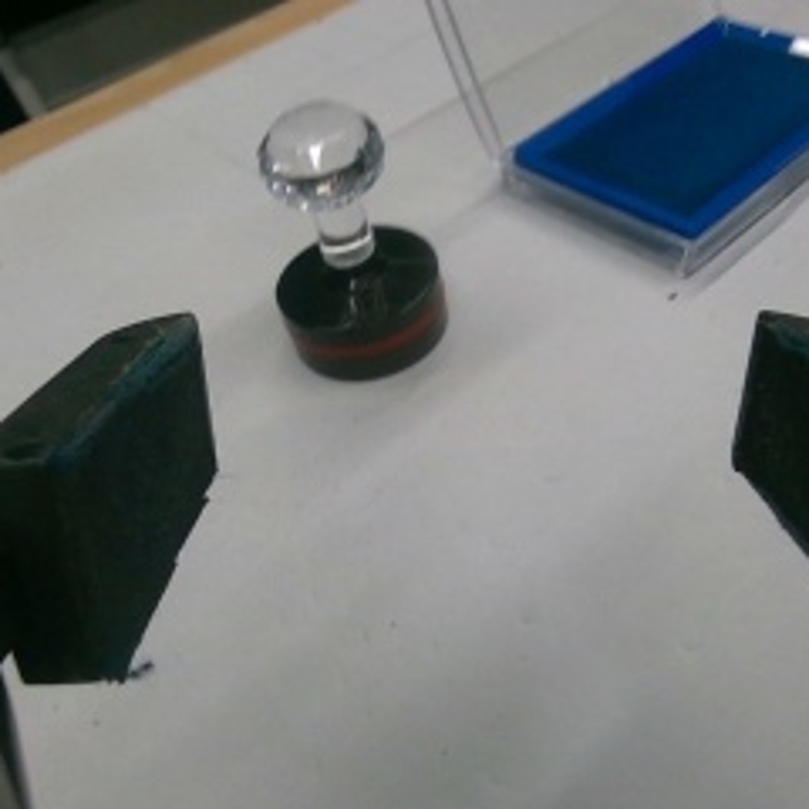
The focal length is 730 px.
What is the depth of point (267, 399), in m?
0.232
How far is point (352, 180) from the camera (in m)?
0.197
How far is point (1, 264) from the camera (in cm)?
31.0
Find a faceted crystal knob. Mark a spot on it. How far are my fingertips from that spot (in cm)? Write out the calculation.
Where the fingertips would meet: pixel (471, 373), depth: about 10.8 cm
Faceted crystal knob: pixel (321, 146), depth: about 19.4 cm
Ahead = object depth - fingertip depth = 19.4 - 10.8 = 8.6 cm
Right of the fingertips: about -3.6 cm
Down from the fingertips: about -6.4 cm
Total distance = sqrt(ahead^2 + right^2 + down^2) = sqrt(8.6^2 + (-3.6)^2 + (-6.4)^2) = 11.3 cm
